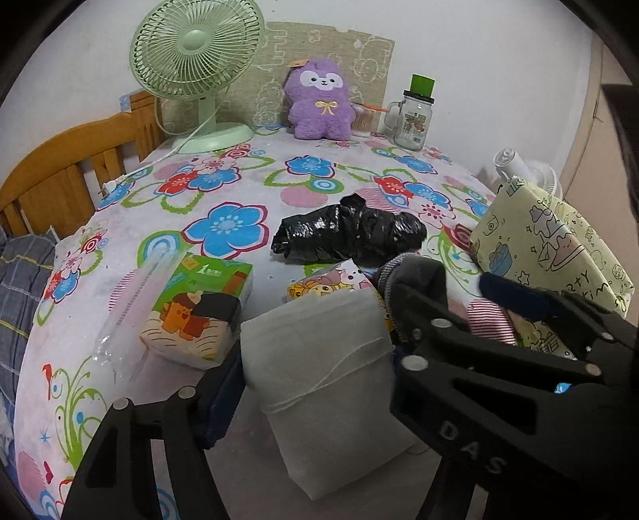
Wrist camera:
the surface at (338, 449) depth value (centimetres): 8.4
the surface at (274, 313) distance to camera (centimetres): 10.9
more remote of the surface at (374, 124) and the surface at (390, 470): surface at (374, 124)
line length the surface at (290, 433) to the surface at (524, 225) (centimetres): 22.4
